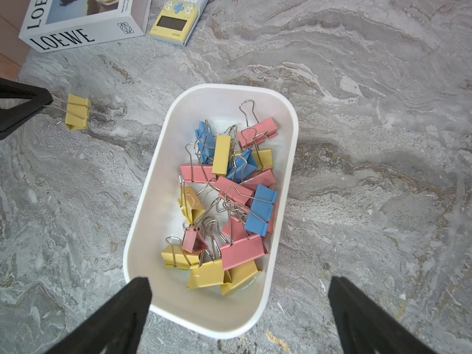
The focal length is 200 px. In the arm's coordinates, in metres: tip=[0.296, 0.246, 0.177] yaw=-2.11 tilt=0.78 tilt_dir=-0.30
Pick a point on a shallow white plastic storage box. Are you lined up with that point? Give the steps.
Shallow white plastic storage box: pixel (158, 199)
Going straight down, the gripper lands at: (265, 262)
Error right in the picture ≈ -0.138 m
Error up in the picture ≈ 0.064 m
Picture right, in the arm's axes = (cos(yaw), sin(yaw)) = (cos(-2.11), sin(-2.11)) = (-0.513, -0.858)
Picture up, in the arm's axes = (-sin(yaw), cos(yaw)) = (0.858, -0.513)
Move = error right × picture right + error up × picture up = -0.138 × (-0.513, -0.858) + 0.064 × (0.858, -0.513) = (0.126, 0.086) m
Goal = tip + move = (0.296, 0.246) + (0.126, 0.086) = (0.422, 0.332) m
Distance to move = √(0.126² + 0.086²) = 0.153 m
Lined up (within 0.02 m)? 0.153 ≥ 0.02, so no
